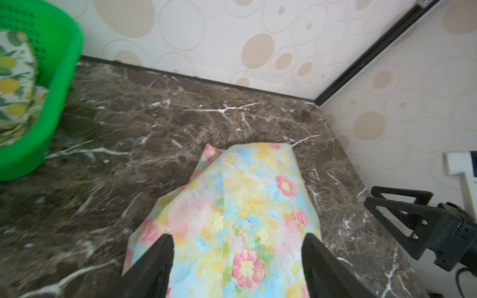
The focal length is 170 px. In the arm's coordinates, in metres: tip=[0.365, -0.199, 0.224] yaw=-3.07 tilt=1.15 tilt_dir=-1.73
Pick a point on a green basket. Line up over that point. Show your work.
Green basket: pixel (53, 33)
Spot straight below the gripper: (180, 263)
Gap right in the picture ≈ -0.250 m
Gap up in the picture ≈ 0.273 m
Picture right, in the arm's axes = (cos(yaw), sin(yaw)) = (cos(-3.07), sin(-3.07)) = (-0.997, -0.072)
Picture up, in the arm's axes = (-sin(yaw), cos(yaw)) = (0.072, -0.997)
Move = gap right × picture right + gap up × picture up = -0.250 × (-0.997, -0.072) + 0.273 × (0.072, -0.997) = (0.269, -0.254) m
Goal = tip + move = (0.365, -0.199) + (0.269, -0.254) = (0.634, -0.453) m
Distance to move = √(0.269² + (-0.254)²) = 0.370 m
Lined up already (within 0.02 m)? 0.370 ≥ 0.02, so no
